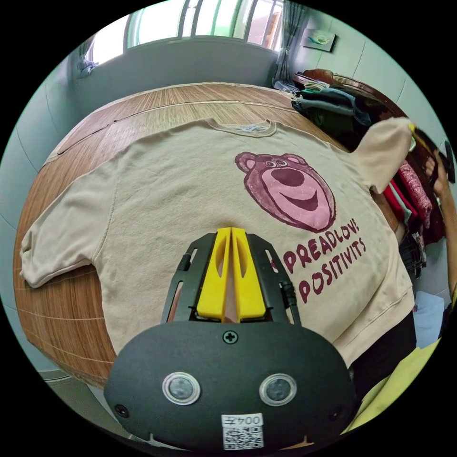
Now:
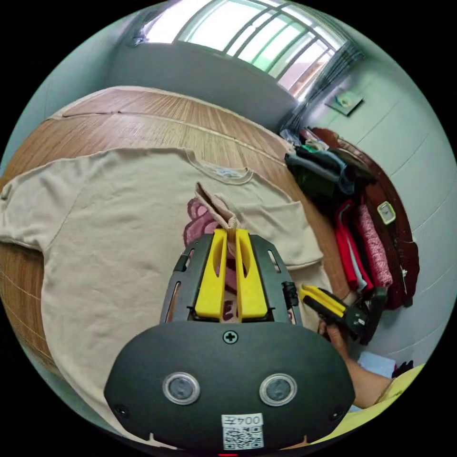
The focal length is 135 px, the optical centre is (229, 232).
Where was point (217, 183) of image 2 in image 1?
[250, 138]
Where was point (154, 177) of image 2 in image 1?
[190, 149]
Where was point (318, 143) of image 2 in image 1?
[317, 83]
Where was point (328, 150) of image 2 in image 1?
[330, 87]
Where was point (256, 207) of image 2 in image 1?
[295, 151]
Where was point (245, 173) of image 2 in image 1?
[269, 124]
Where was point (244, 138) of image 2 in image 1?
[247, 98]
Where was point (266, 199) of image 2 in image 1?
[299, 143]
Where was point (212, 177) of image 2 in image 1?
[242, 134]
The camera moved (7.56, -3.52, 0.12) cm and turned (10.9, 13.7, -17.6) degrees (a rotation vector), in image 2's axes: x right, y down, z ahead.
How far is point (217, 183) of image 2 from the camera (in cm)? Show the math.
Match in image 1: (250, 138)
Lens distortion: too large to triangulate
Depth by eye ≈ 36.6 cm
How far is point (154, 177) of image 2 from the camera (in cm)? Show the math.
Match in image 1: (190, 149)
Lens distortion: too large to triangulate
Depth by eye ≈ 27.0 cm
